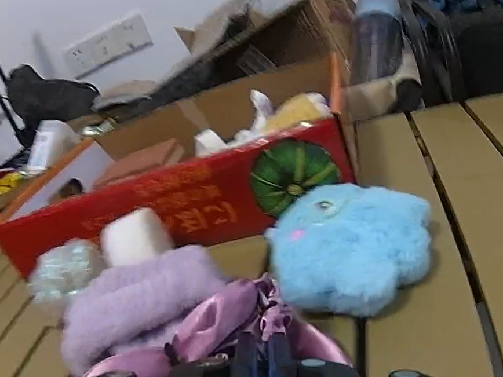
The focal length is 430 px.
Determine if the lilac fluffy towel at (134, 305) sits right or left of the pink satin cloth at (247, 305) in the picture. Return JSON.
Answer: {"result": "left"}
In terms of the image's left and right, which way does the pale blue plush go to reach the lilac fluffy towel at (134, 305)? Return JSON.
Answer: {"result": "left"}
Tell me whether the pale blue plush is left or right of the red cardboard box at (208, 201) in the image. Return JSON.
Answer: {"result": "right"}
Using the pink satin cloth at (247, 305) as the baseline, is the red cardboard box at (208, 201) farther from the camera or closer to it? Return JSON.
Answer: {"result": "farther"}
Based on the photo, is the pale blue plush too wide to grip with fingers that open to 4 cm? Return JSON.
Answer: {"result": true}
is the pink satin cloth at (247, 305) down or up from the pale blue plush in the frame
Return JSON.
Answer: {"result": "down"}
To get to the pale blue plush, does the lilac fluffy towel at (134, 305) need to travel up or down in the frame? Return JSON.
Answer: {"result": "up"}
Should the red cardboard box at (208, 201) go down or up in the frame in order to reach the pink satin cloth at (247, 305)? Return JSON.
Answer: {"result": "down"}
